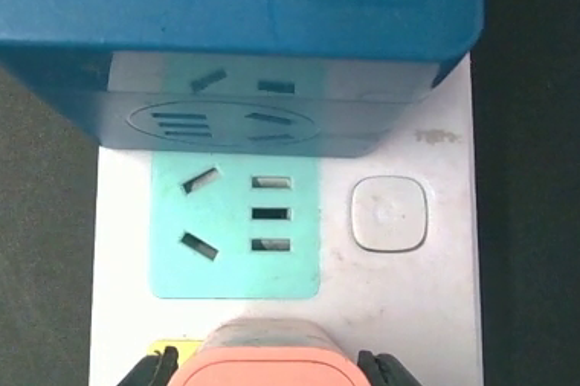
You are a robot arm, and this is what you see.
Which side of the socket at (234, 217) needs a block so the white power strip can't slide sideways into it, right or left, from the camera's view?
right
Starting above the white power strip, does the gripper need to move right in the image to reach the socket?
no
